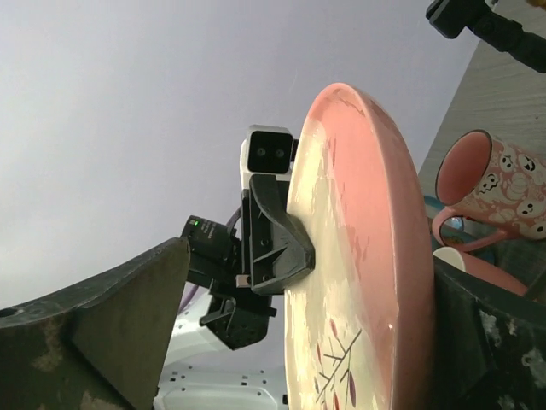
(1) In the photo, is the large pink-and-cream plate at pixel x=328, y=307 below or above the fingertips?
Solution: Below
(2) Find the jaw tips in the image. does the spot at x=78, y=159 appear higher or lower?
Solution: Higher
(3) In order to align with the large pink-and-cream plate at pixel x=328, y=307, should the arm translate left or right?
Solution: Right
